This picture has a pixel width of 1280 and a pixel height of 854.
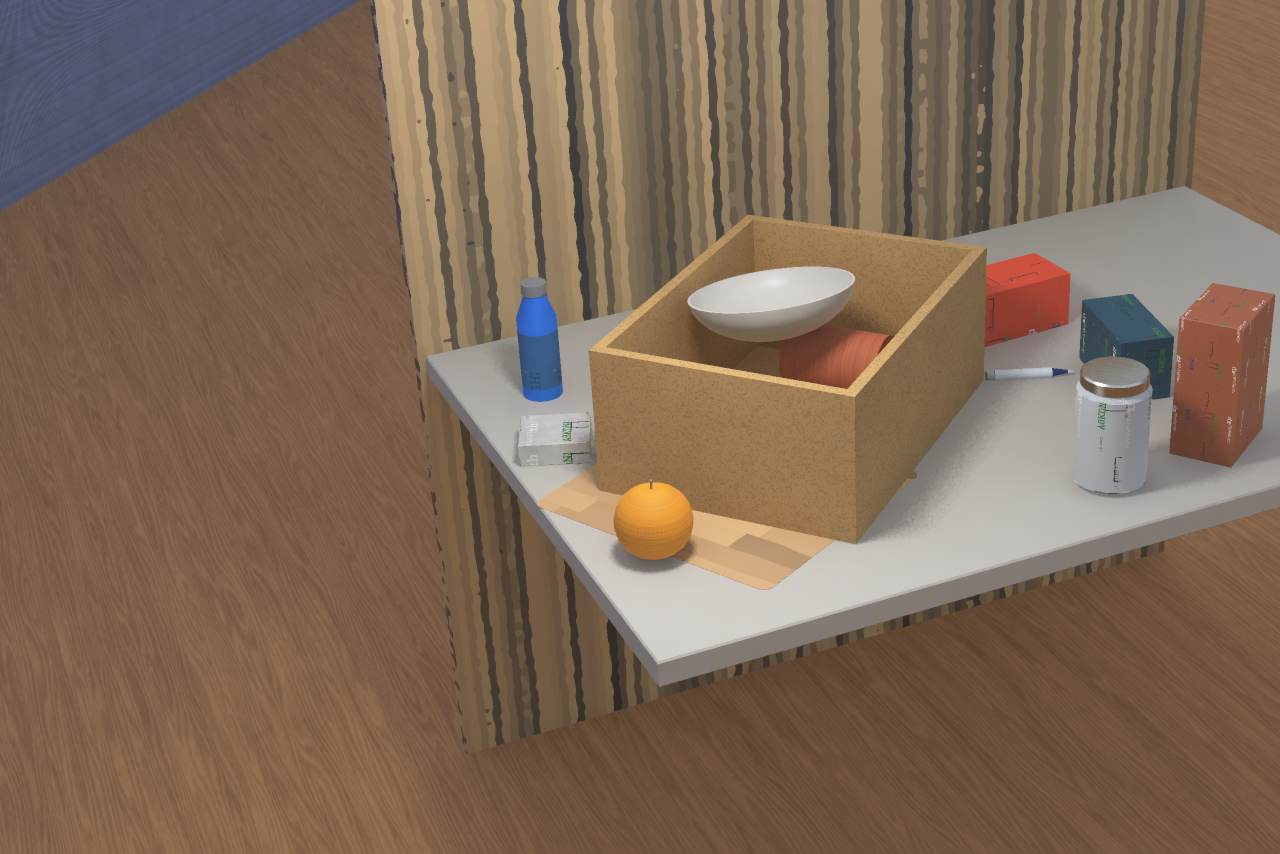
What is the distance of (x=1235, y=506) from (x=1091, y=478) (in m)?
0.15

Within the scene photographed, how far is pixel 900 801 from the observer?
2634mm

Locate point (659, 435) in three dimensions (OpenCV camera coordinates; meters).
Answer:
(0.021, 0.009, 2.094)

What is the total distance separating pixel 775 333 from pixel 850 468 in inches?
8.57

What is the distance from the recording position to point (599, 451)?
2142 mm

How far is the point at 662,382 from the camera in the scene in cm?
206.1

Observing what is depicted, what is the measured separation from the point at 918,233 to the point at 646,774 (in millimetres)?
826

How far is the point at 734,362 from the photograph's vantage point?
7.886 ft

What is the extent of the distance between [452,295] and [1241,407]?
3.136 ft

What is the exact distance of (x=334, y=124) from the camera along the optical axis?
5219mm

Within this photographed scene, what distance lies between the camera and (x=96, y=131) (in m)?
5.11

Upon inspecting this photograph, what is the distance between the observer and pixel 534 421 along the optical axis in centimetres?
226.3

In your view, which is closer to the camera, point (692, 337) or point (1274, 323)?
point (692, 337)

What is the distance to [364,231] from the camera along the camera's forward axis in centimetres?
454.0

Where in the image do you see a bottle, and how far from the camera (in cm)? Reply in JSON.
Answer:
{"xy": [538, 343], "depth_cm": 232.9}

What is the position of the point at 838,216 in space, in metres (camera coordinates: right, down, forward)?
(0.264, -0.280, 2.644)

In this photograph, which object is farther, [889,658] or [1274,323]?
[889,658]

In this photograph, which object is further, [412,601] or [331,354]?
[331,354]
